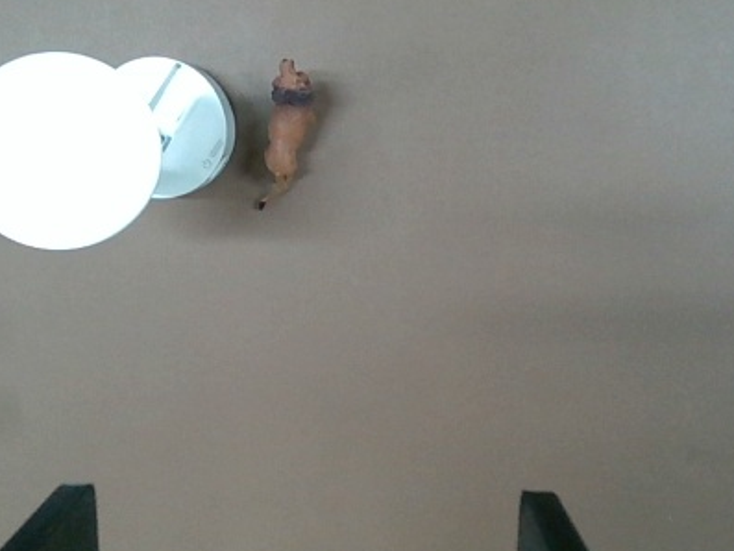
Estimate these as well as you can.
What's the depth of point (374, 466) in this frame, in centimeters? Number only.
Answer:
68.9
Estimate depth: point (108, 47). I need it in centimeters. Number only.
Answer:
61.5
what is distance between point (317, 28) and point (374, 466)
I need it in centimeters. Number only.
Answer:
40.6
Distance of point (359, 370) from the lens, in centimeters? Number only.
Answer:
67.0
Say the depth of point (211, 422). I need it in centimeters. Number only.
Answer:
68.3
